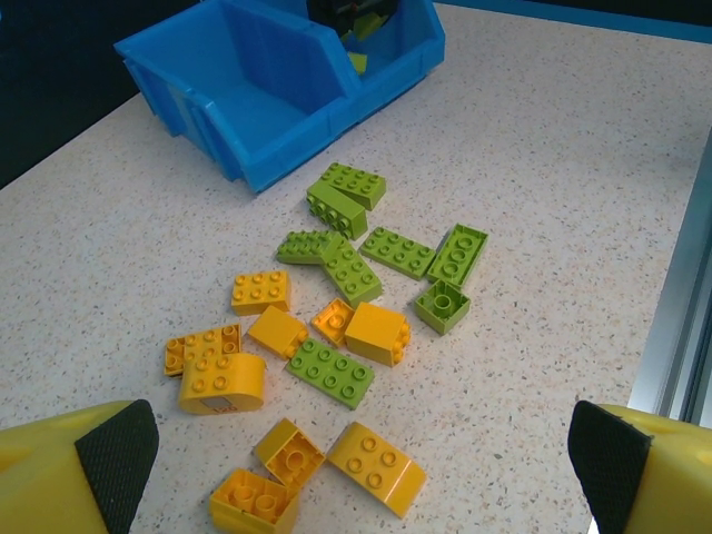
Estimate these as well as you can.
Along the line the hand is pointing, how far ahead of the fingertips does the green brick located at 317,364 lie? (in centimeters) about 19.9 cm
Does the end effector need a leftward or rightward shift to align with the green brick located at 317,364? left
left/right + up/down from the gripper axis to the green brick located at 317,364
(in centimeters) left by 3.5 cm, then down by 15.0 cm
